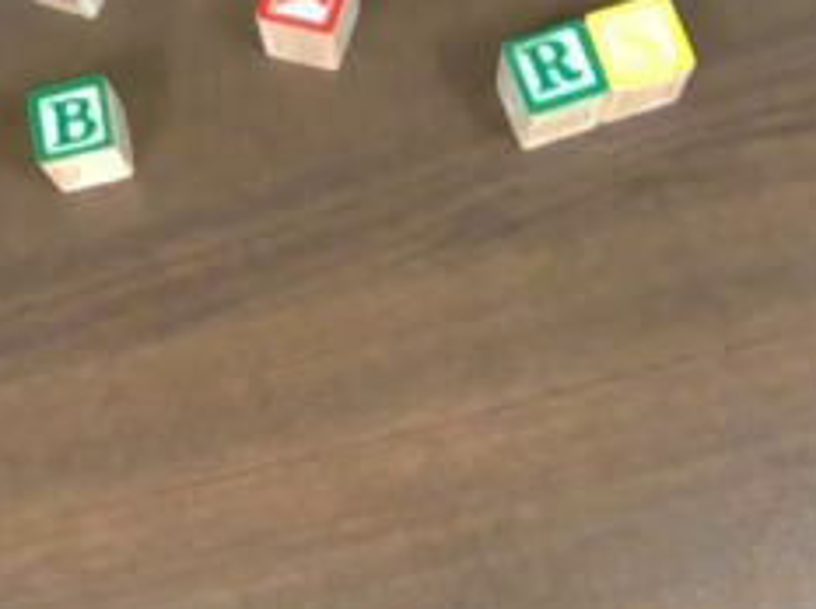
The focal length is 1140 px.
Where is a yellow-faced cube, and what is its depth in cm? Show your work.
Location: (646, 57)
Edge pixels: (627, 1), (653, 106)
Apparent size = √((653 - 627)² + (106 - 1)²) = 108 px
True size ≈ 3.8 cm
Depth = focal length × true size / apparent size = 1140 × 3.8 / 108 = 40.1 cm
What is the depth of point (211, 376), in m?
0.418
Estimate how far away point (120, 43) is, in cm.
45.8
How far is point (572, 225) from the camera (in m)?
0.415
